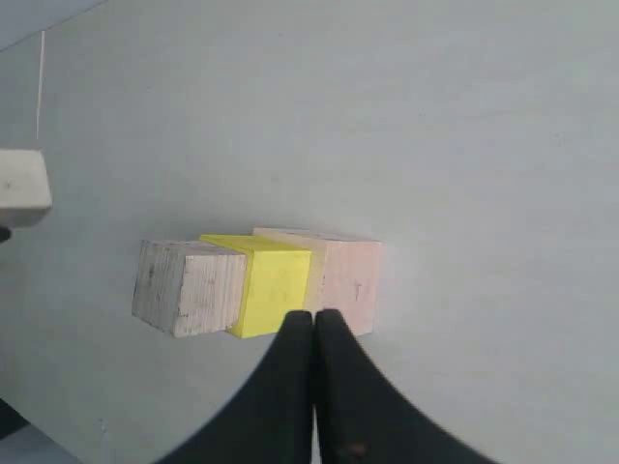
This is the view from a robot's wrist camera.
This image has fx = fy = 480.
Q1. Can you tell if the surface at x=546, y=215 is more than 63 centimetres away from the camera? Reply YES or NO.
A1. NO

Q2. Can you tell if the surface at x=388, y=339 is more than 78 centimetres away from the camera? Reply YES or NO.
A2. NO

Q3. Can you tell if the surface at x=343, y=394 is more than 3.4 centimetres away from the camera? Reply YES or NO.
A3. YES

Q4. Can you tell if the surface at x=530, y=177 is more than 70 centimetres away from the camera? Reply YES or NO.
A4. NO

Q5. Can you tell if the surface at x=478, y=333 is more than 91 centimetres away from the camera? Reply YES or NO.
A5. NO

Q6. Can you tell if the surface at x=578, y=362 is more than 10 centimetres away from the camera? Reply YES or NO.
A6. YES

